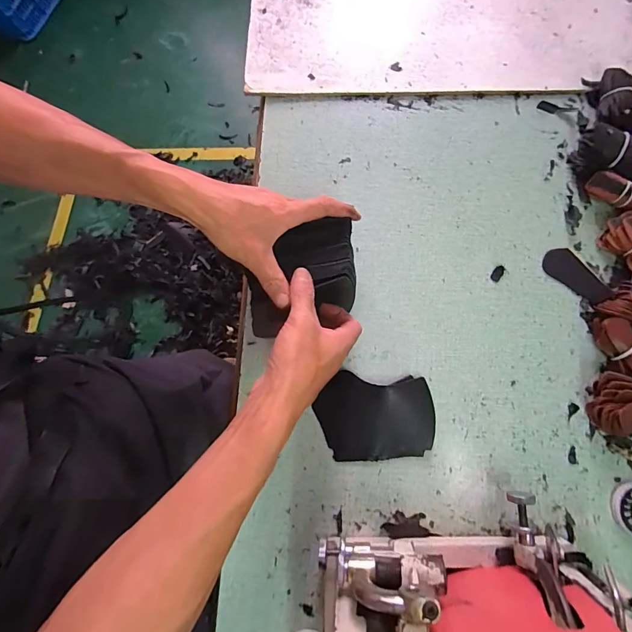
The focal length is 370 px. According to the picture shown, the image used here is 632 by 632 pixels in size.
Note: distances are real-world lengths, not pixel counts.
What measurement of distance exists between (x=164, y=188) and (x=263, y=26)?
341mm

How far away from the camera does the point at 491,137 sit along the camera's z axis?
0.43 meters

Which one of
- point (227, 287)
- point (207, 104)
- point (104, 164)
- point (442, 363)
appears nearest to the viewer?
point (104, 164)

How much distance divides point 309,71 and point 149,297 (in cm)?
97.0

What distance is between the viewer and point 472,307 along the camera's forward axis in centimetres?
41.1

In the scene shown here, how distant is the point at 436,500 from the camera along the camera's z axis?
389 millimetres

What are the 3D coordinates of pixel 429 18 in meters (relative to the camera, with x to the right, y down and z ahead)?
(0.153, -0.400, 0.452)

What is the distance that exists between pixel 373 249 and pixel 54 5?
1806 mm

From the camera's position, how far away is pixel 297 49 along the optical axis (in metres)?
0.47

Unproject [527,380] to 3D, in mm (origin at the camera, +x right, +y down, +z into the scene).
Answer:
(232, 69, 394)

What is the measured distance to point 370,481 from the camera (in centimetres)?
39.7

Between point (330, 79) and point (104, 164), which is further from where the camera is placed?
point (330, 79)

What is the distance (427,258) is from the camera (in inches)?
16.71

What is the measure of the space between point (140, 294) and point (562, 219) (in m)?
1.19

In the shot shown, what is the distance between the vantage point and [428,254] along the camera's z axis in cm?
42.5

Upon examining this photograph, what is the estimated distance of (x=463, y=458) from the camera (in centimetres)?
39.1

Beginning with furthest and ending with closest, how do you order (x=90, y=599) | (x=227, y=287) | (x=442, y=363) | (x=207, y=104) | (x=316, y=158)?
(x=207, y=104) → (x=227, y=287) → (x=316, y=158) → (x=442, y=363) → (x=90, y=599)

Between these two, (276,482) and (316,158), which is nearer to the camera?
(276,482)

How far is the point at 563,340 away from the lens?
15.53 inches

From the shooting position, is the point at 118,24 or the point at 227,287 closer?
the point at 227,287

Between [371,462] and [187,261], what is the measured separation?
100.8 centimetres

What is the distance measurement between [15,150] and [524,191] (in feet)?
1.65

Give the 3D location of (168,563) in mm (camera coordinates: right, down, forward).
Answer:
(-89, 151, 251)
